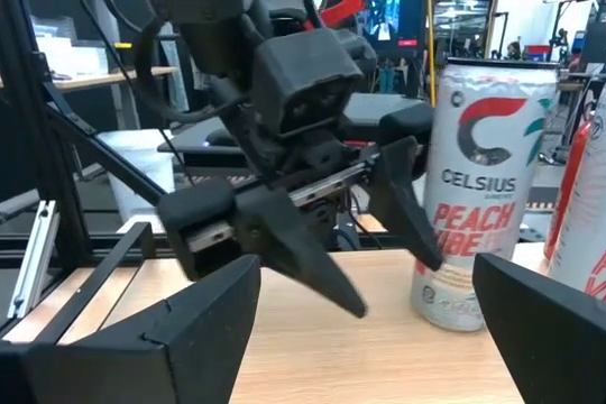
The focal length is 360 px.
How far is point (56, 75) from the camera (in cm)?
181.2
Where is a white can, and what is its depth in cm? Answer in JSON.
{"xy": [495, 99], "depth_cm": 16.3}
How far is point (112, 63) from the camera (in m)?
2.32
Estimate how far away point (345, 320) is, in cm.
22.7
